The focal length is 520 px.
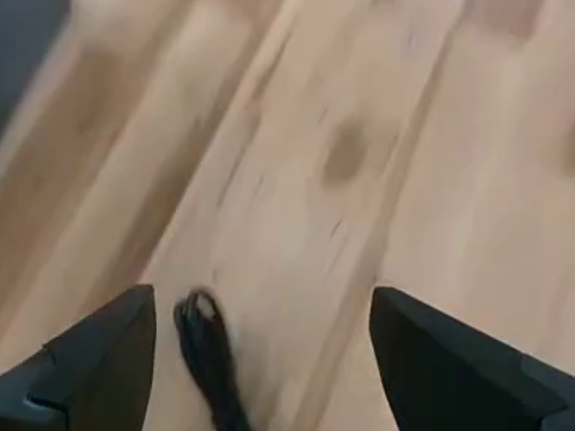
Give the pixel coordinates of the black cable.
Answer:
(224, 395)

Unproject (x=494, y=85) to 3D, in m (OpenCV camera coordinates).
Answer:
(0.108, -0.068, 0.285)

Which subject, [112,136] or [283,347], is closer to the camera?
[283,347]

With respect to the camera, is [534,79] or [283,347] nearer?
[283,347]

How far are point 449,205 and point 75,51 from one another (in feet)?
0.687

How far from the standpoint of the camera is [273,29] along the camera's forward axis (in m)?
0.285

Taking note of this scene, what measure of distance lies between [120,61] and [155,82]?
0.024m

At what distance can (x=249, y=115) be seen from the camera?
0.871ft

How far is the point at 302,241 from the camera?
246 mm

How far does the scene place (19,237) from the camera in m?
0.233

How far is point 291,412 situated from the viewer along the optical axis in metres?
0.220

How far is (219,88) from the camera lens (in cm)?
26.9

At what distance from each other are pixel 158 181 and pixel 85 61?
82 millimetres

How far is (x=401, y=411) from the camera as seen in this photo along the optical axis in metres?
0.095

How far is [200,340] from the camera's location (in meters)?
0.222

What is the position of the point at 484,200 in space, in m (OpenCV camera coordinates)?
(0.095, -0.007, 0.262)

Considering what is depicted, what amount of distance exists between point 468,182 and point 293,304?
0.349 feet

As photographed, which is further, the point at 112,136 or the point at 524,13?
the point at 524,13
